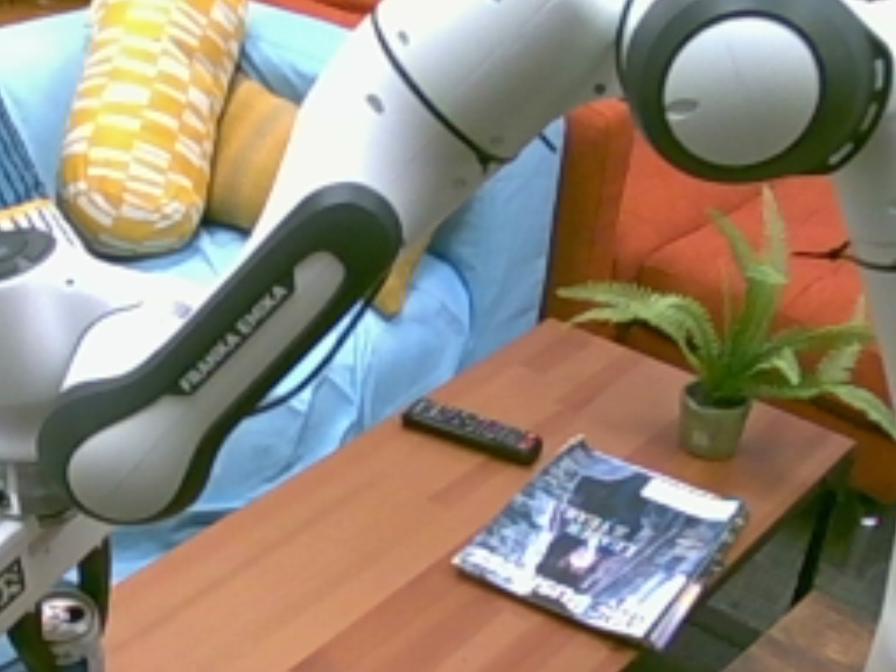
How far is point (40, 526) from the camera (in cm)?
95.2
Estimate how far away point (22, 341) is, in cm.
84.9
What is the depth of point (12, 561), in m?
0.940
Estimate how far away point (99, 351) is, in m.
0.830
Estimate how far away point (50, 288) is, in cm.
84.4
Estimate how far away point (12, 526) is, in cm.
92.7
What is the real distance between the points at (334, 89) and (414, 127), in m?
0.051
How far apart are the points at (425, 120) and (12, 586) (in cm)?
42.5
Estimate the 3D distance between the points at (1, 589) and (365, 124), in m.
0.403
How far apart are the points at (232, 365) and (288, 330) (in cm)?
3.7
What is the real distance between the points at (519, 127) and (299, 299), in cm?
14.7
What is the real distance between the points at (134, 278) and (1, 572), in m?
0.219
